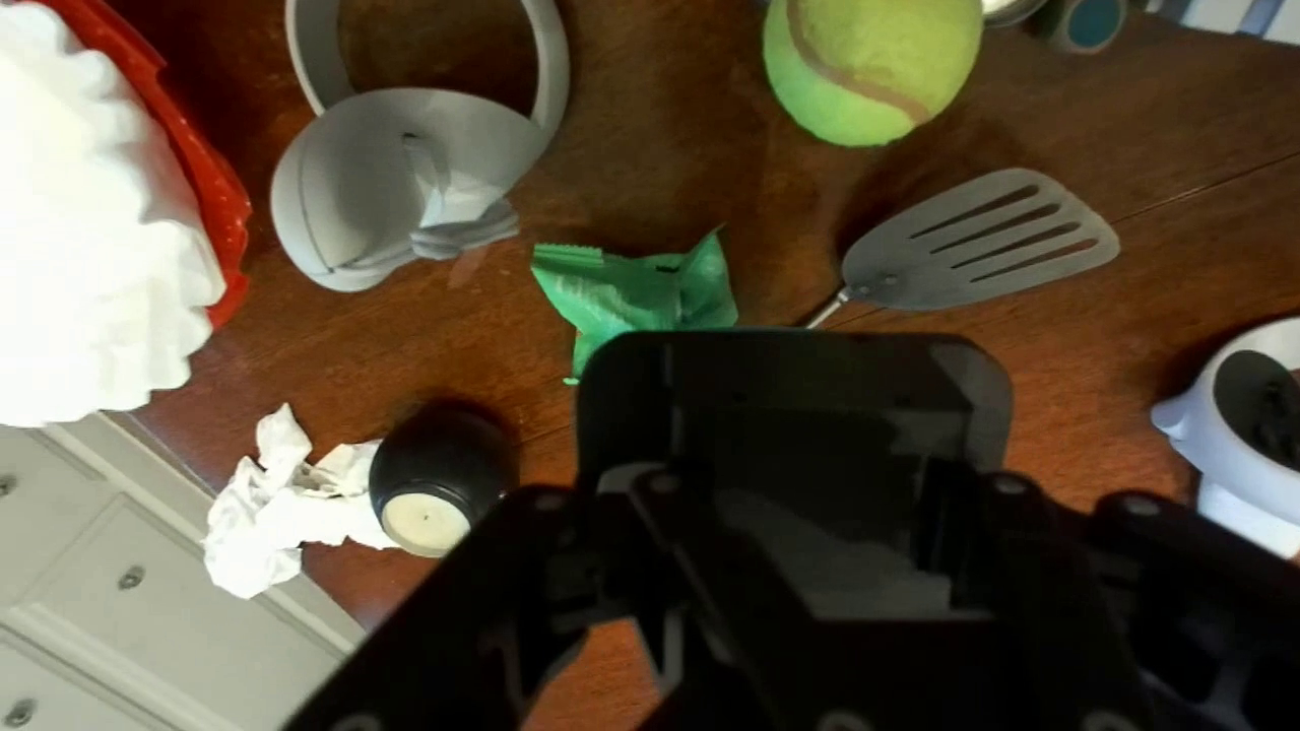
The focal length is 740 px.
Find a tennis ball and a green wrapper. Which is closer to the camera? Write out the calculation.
Tennis ball: at (873, 65), depth ~ 20.2 cm
Green wrapper: at (640, 289), depth ~ 29.1 cm
Comparison: 20.2 < 29.1
Closer: tennis ball
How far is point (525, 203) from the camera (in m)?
0.307
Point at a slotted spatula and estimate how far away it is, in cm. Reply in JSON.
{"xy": [980, 244], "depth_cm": 26.7}
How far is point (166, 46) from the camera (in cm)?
27.7
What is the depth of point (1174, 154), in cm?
27.6
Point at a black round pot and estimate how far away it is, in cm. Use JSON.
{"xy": [447, 477], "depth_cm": 32.6}
